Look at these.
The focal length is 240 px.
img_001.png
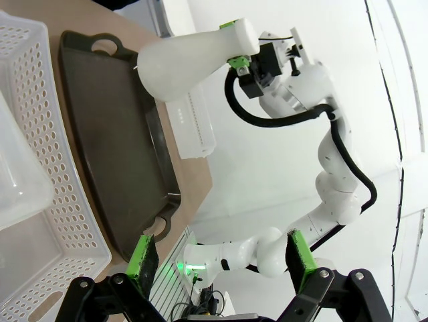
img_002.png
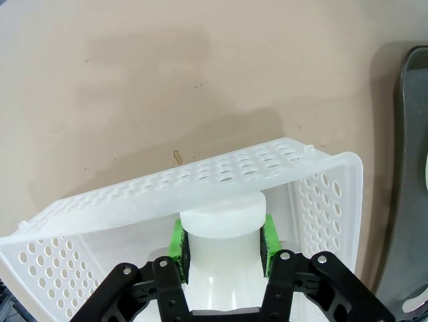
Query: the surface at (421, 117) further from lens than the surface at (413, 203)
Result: nope
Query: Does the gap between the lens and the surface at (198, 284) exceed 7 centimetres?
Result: yep
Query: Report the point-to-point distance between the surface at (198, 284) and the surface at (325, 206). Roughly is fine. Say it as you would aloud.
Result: nine centimetres
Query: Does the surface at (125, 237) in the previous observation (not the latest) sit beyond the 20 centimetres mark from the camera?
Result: yep
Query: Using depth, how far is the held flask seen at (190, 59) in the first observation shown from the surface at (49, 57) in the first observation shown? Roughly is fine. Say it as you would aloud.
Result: nineteen centimetres
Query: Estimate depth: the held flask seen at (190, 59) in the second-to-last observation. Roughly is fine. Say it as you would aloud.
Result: thirty-one centimetres
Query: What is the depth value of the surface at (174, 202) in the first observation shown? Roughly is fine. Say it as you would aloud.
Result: sixty centimetres
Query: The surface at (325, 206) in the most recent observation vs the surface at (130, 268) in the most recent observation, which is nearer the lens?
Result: the surface at (130, 268) in the most recent observation
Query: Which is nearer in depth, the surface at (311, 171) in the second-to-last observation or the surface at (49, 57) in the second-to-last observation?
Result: the surface at (49, 57) in the second-to-last observation
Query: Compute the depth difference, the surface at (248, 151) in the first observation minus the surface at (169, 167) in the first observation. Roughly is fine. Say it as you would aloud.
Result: one hundred seventeen centimetres
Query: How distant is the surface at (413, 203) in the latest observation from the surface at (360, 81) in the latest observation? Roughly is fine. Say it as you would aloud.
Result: fourteen centimetres
